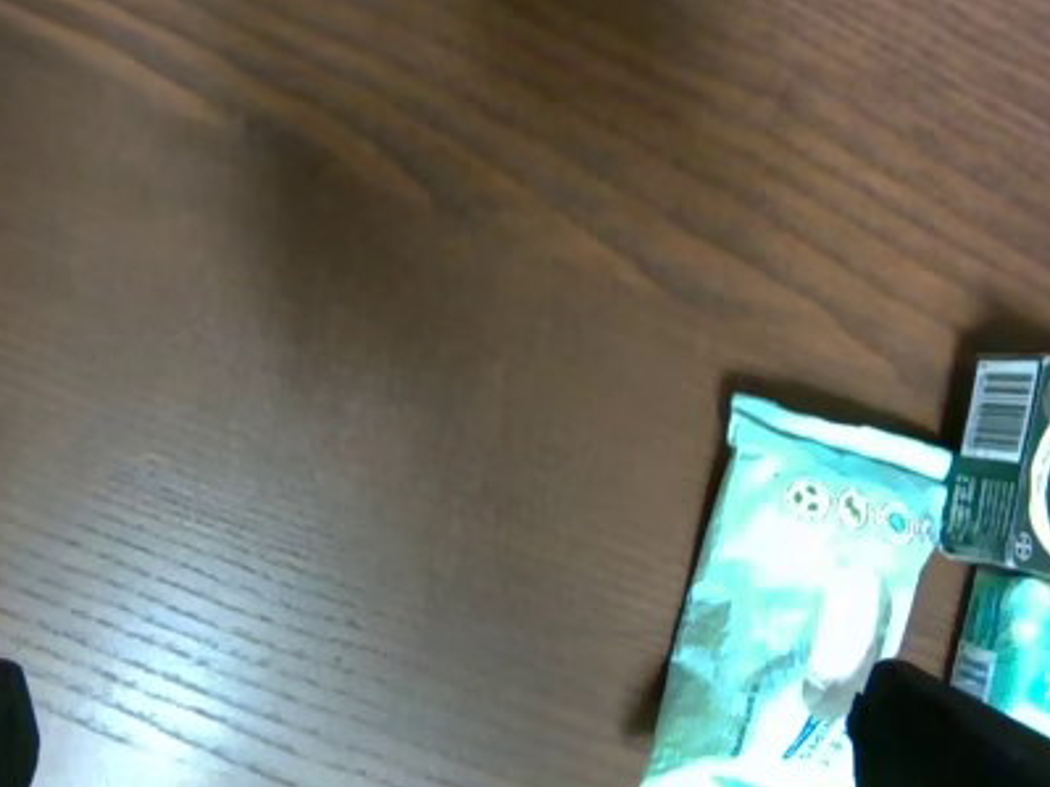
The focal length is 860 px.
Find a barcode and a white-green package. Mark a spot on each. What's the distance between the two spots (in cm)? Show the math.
Barcode: at (1003, 385), depth ~ 25.8 cm
White-green package: at (830, 504), depth ~ 24.5 cm
Difference in the image plane ~ 6.9 cm
Depth difference = 25.8 - 24.5 = 1.3 cm
Straight-line distance = sqrt(difference in the image plane**2 + depth difference**2) = sqrt(6.9**2 + 1.3**2) = 7.0 cm
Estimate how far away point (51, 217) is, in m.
0.240
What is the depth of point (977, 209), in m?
0.275
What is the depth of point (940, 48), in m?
0.271
